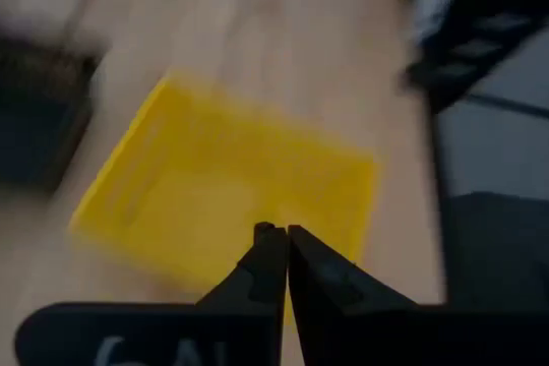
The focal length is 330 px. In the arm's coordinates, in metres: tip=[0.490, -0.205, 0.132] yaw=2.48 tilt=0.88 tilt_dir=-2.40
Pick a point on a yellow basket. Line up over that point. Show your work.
Yellow basket: at (230, 183)
Going straight down, the gripper lands at: (240, 307)
Error right in the picture ~ -0.012 m
Error up in the picture ~ 0.091 m
Picture right, in the arm's axes = (cos(yaw), sin(yaw)) = (cos(2.48), sin(2.48)) = (-0.789, 0.614)
Picture up, in the arm's axes = (-sin(yaw), cos(yaw)) = (-0.614, -0.789)
Move = error right * picture right + error up * picture up = -0.012 * (-0.789, 0.614) + 0.091 * (-0.614, -0.789) = (-0.046, -0.079) m
New position = tip + move = (0.490, -0.205) + (-0.046, -0.079) = (0.444, -0.284) m
Length of the move = sqrt((-0.046)**2 + (-0.079)**2) = 0.091 m
Lined up already (within 0.02 m)? 0.091 >= 0.02, so no
